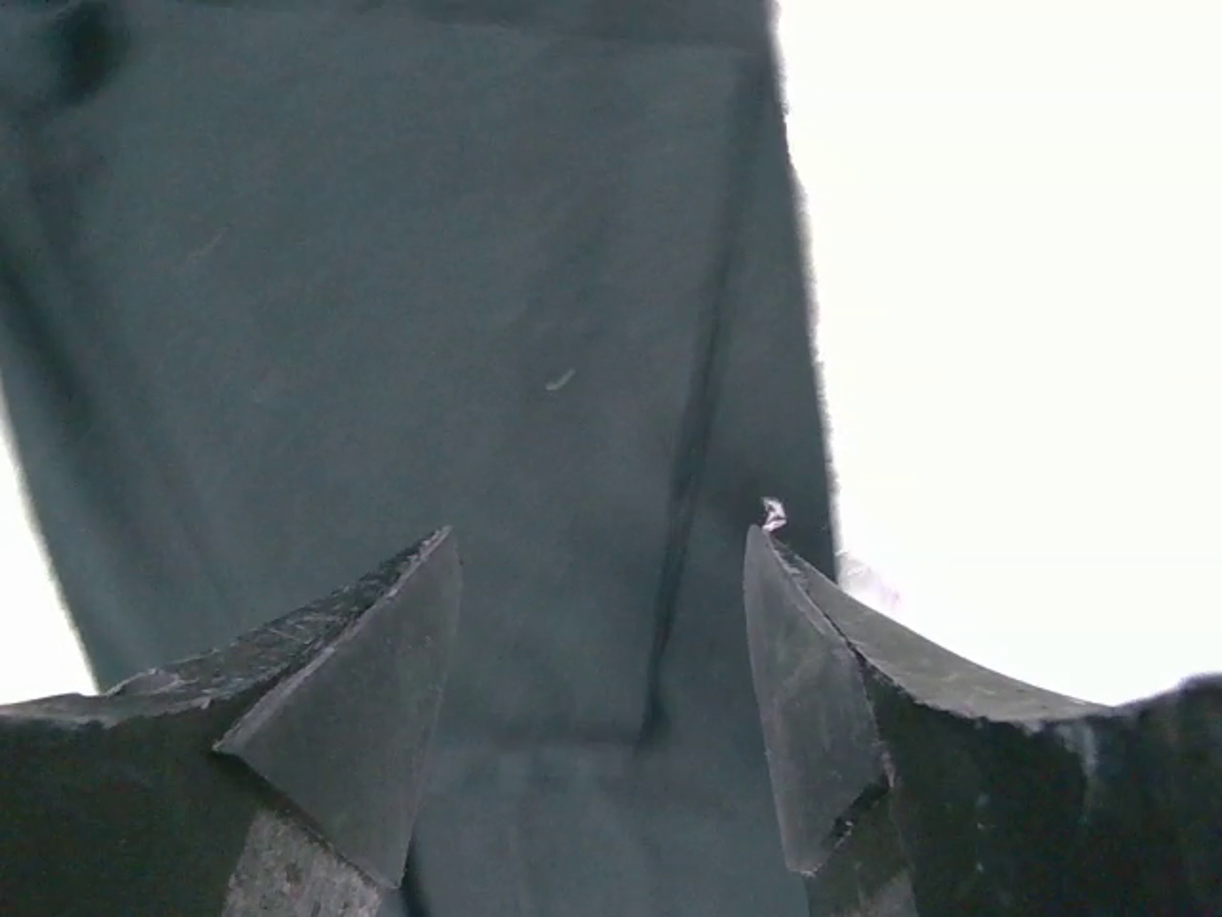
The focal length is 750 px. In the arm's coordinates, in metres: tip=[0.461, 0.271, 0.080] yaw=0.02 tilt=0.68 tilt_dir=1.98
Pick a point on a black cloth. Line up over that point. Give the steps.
Black cloth: at (367, 276)
Where the gripper would land: (672, 471)
Offset right in the image: about -0.095 m
Offset up in the image: about 0.051 m
Image right, in the arm's axes = (cos(yaw), sin(yaw)) = (cos(0.02), sin(0.02)) = (1.000, 0.020)
Image up, in the arm's axes = (-sin(yaw), cos(yaw)) = (-0.020, 1.000)
Move = offset right * image right + offset up * image up = -0.095 * (1.000, 0.020) + 0.051 * (-0.020, 1.000) = (-0.096, 0.049) m
Goal = tip + move = (0.461, 0.271) + (-0.096, 0.049) = (0.365, 0.320) m
Length of the move = sqrt((-0.096)^2 + 0.049^2) = 0.108 m
Lined up before moving (within 0.02 m)? 0.108 >= 0.02, so no
